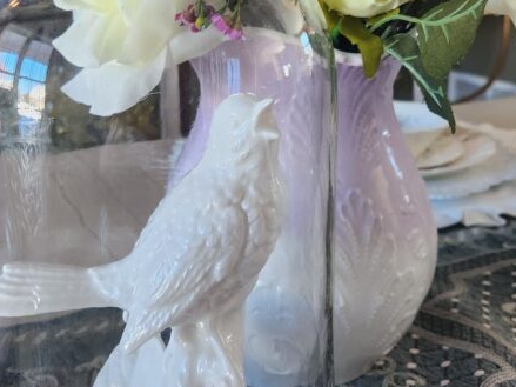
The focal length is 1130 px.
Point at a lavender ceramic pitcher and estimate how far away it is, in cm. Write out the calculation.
Position in the image: (360, 215)
Edge pixels: (281, 41), (362, 372)
Apparent size = sqrt((362 - 281)^2 + (372 - 41)^2) = 341 px
Actual size ≈ 14.5 cm
Distance from the camera = focal length * actual size / apparent size = 1130 * 14.5 / 341 = 48.0 cm
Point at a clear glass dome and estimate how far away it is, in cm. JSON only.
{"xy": [147, 289], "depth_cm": 36.8}
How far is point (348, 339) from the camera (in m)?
0.488
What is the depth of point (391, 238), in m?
0.486
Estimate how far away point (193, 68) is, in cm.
40.6
